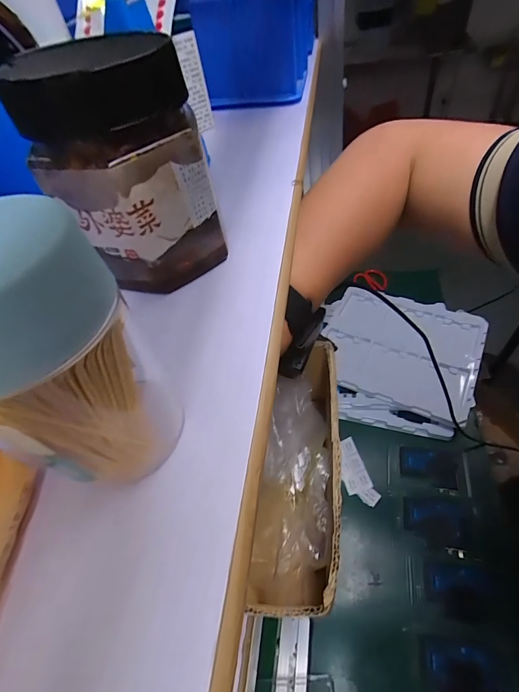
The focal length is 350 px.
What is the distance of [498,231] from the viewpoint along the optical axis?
0.237m

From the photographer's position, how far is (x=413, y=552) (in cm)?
49.9

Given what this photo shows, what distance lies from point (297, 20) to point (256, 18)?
0.167 feet

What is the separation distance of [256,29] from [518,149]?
0.877 feet

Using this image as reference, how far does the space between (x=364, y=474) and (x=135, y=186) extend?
57.2 cm

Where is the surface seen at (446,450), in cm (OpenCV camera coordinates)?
(33.5, 18.6, 58.9)

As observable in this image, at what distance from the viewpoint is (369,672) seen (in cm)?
42.7

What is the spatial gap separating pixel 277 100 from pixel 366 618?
25.77 inches

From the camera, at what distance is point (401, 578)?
0.483 metres

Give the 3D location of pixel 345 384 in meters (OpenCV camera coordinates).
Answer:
(0.174, 0.077, 0.678)

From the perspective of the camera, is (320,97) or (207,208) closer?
(207,208)

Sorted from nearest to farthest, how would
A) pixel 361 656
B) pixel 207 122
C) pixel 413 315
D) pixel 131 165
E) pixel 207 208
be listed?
pixel 131 165 < pixel 207 208 < pixel 207 122 < pixel 361 656 < pixel 413 315

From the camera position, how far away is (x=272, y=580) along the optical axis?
300mm

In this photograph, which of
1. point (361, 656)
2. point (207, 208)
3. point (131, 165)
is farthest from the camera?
point (361, 656)

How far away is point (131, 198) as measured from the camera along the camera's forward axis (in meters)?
0.154

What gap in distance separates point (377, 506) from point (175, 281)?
525mm

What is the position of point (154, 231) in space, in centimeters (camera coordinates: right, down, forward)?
(-4.7, -5.3, 16.7)

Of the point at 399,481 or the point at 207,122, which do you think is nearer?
the point at 207,122

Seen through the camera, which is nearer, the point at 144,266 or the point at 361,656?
the point at 144,266

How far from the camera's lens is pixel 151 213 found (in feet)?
0.531

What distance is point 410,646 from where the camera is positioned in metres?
0.437

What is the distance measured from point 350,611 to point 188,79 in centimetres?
65.4

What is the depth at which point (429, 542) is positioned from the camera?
1.646 ft
